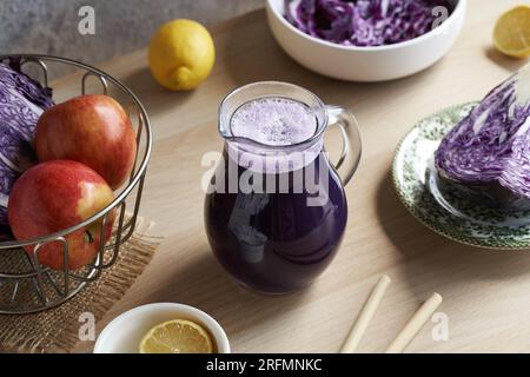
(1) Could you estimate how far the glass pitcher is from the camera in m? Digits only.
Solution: 0.977
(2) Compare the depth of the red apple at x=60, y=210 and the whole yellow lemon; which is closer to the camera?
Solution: red apple
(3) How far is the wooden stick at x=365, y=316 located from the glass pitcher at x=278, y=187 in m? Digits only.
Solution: 0.141
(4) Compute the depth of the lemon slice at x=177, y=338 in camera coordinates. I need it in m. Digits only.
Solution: 0.976
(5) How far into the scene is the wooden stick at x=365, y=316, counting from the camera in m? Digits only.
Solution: 1.034
